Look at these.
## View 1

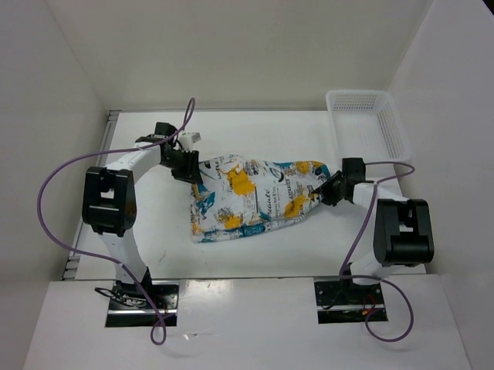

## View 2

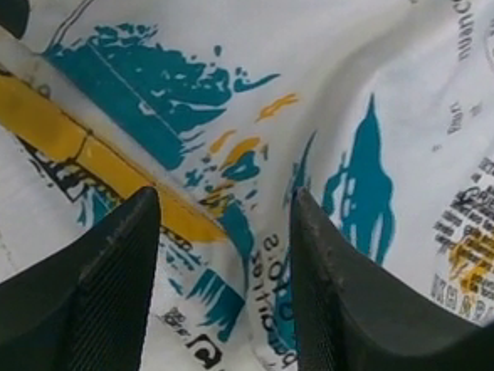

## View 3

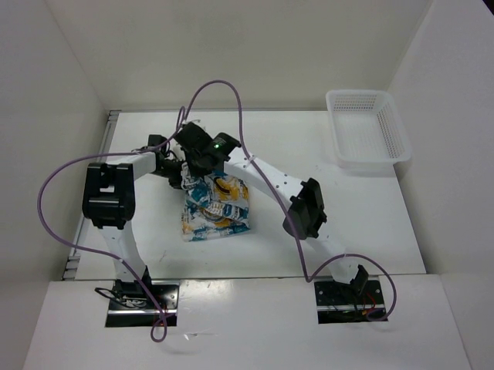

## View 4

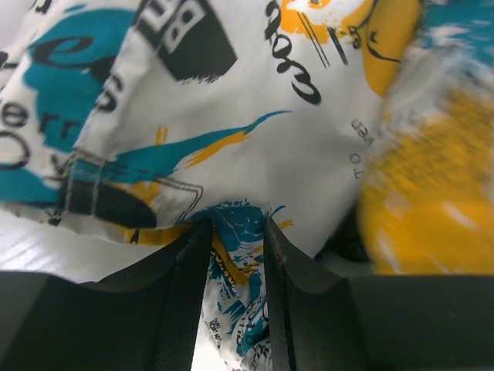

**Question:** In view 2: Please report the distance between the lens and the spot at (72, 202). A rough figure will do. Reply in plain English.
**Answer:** The spot at (72, 202) sits about 0.18 metres away.

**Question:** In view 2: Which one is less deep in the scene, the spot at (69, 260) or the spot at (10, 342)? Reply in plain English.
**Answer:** That's the spot at (10, 342).

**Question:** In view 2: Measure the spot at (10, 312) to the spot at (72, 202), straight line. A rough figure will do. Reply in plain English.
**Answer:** Roughly 0.10 metres.

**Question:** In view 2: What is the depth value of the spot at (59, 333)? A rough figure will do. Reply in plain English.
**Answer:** Roughly 0.07 metres.

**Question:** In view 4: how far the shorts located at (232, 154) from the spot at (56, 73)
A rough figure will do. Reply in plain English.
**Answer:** I get 0.07 metres.

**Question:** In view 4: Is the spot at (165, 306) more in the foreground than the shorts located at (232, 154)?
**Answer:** yes

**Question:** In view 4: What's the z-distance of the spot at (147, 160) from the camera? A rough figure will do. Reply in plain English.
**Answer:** Somewhere near 0.11 metres.

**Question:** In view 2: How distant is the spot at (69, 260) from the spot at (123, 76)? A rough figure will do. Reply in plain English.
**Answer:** That's roughly 0.07 metres.

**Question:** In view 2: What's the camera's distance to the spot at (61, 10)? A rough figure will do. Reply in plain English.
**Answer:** Estimated at 0.15 metres.

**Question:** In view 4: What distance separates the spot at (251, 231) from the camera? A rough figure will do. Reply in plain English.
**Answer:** Around 0.15 metres.

